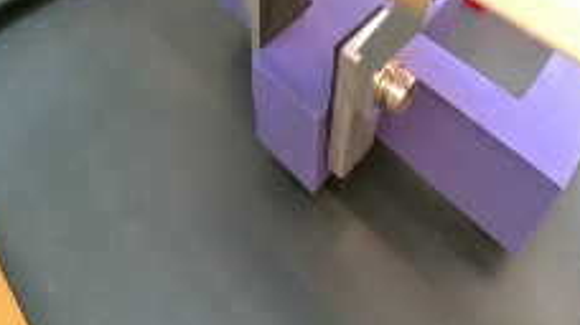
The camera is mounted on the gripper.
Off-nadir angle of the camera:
42°
